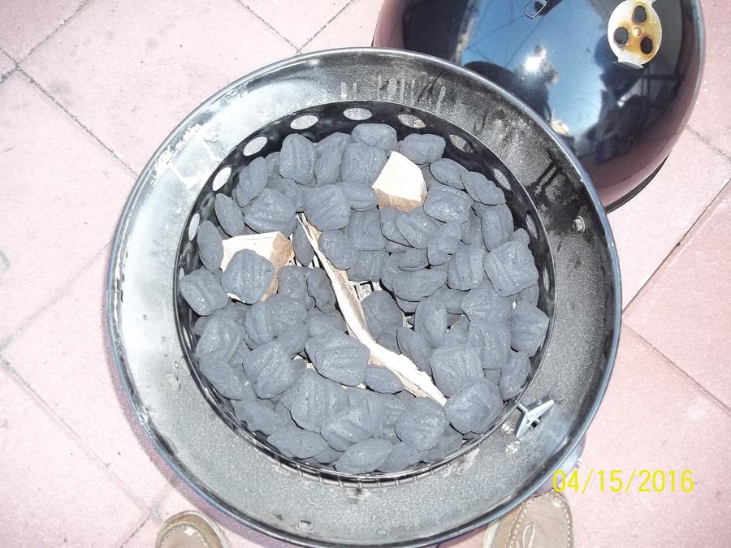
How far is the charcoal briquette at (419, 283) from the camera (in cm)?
71.4
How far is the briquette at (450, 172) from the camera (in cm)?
74.1
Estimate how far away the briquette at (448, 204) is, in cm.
71.9
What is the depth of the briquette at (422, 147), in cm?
74.7
